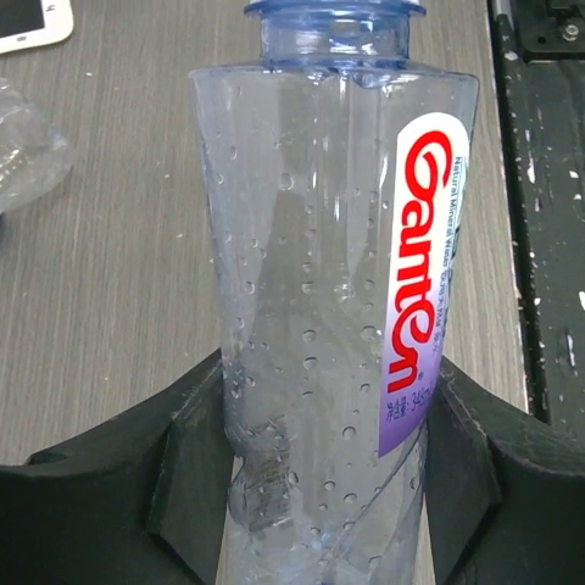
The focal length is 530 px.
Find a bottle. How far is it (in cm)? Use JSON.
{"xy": [335, 122], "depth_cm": 8.2}
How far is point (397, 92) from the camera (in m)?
0.080
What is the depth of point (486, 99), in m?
0.371
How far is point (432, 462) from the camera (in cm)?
11.0
